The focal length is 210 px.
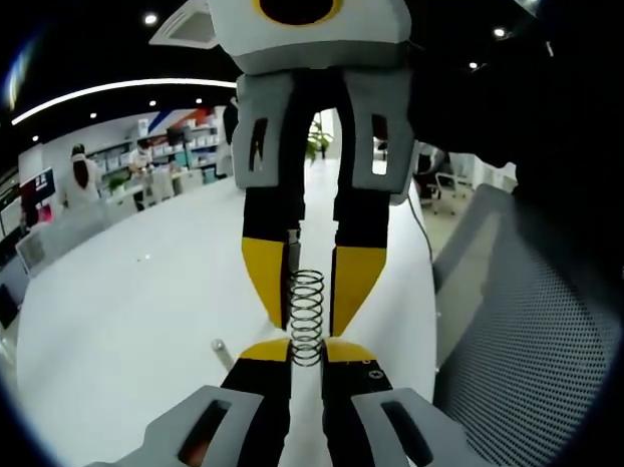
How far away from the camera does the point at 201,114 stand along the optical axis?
384.0cm

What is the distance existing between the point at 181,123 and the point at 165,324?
16.414 feet

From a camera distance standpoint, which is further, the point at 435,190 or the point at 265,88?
the point at 435,190

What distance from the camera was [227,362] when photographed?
0.149m

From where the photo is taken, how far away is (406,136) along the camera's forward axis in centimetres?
7.5

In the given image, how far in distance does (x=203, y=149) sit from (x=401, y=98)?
187.12 inches

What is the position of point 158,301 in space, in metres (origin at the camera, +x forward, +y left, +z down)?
(0.262, 0.246, 0.106)

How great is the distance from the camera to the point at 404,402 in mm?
46

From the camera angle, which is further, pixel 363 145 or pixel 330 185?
pixel 330 185

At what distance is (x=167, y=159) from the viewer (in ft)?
10.996

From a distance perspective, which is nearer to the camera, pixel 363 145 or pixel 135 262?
pixel 363 145

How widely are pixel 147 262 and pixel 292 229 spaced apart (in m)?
0.464

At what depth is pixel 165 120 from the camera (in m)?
3.302

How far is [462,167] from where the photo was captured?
3356 mm

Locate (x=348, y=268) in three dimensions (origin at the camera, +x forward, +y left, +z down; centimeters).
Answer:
(8.1, -1.4, 1.3)

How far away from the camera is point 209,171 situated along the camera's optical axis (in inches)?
141.88

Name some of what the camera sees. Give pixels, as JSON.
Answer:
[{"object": "spring", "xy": [307, 303]}]

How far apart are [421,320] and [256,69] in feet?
0.929
